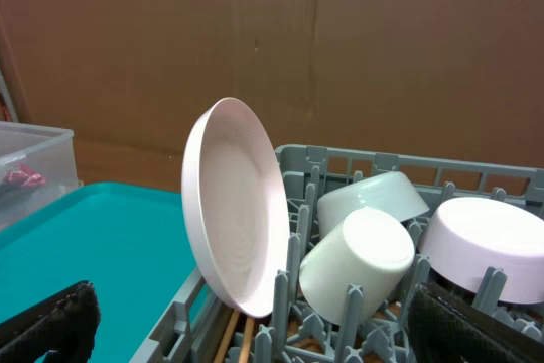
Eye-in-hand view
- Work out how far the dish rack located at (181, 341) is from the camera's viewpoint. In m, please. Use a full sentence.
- Along the camera's viewing axis, the dish rack located at (181, 341) is 0.204 metres out.
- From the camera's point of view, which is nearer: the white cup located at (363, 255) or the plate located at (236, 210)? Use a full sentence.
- Of the two, the white cup located at (363, 255) and the plate located at (236, 210), the one nearest the camera is the white cup.
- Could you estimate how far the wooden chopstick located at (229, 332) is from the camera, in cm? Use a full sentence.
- Along the camera's viewing axis, the wooden chopstick located at (229, 332) is 26.7 centimetres out.
